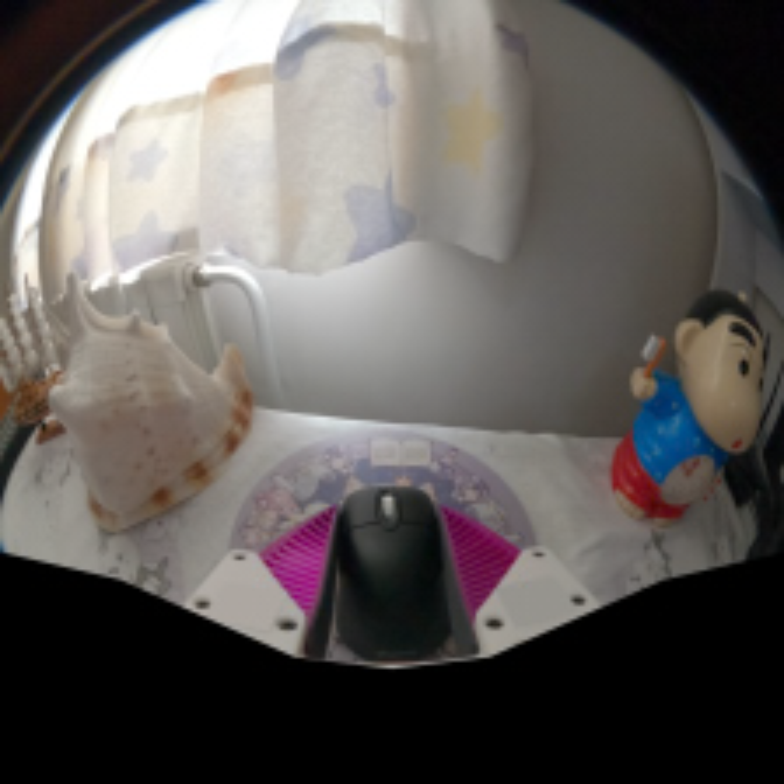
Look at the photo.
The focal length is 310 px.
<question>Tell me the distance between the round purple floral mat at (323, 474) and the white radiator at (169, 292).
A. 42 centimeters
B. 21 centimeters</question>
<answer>A</answer>
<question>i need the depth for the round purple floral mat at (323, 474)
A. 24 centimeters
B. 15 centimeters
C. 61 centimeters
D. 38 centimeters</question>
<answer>A</answer>
